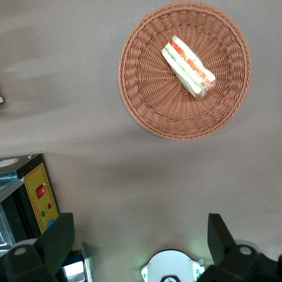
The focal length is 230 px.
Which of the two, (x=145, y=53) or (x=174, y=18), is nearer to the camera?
(x=174, y=18)

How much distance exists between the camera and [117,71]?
561 millimetres

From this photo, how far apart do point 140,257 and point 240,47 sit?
65.5 cm

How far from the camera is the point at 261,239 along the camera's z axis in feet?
2.181

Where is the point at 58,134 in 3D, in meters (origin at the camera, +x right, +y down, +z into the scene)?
(-0.217, -0.016, 0.621)

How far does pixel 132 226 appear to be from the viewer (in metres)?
0.685

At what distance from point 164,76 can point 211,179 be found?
306 mm

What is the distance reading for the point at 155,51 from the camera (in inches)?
20.88

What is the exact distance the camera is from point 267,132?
0.570 m

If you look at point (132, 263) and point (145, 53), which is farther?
point (132, 263)

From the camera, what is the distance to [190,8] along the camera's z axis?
17.97 inches

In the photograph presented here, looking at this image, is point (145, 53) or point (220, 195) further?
point (220, 195)

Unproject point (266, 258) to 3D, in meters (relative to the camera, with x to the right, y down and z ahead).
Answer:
(0.058, 0.054, 0.100)

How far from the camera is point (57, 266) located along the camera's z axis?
129 mm

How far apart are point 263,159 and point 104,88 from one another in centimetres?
46.1

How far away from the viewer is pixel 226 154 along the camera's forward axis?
1.958 feet

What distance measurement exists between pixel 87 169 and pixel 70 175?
5.5 centimetres
